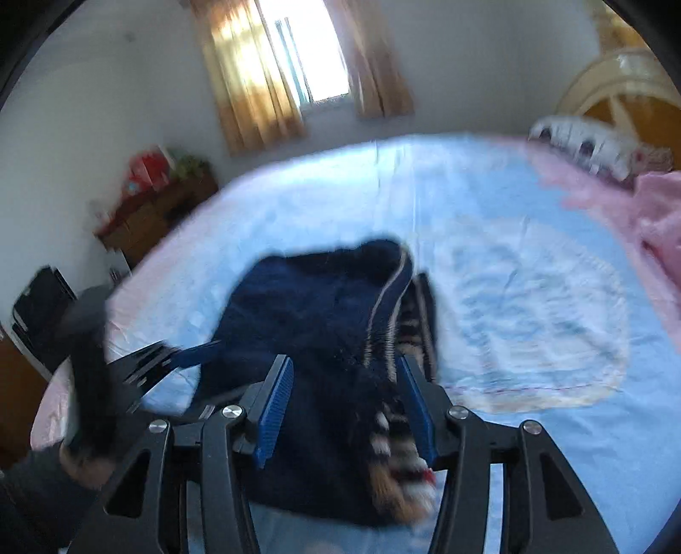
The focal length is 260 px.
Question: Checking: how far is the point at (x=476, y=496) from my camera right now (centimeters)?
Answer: Approximately 4.1 cm

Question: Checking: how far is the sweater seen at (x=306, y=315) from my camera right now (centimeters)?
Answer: Approximately 30.7 cm

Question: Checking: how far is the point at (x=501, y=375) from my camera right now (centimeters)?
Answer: Approximately 20.0 cm

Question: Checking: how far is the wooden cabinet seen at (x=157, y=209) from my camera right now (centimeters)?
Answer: Approximately 160.2 cm

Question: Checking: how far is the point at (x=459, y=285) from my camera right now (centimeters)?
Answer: Approximately 30.0 cm

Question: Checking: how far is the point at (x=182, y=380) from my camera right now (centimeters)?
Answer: Approximately 29.2 cm

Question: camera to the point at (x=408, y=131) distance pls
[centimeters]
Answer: Approximately 164.9 cm

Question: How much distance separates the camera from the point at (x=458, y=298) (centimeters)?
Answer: Approximately 28.5 cm

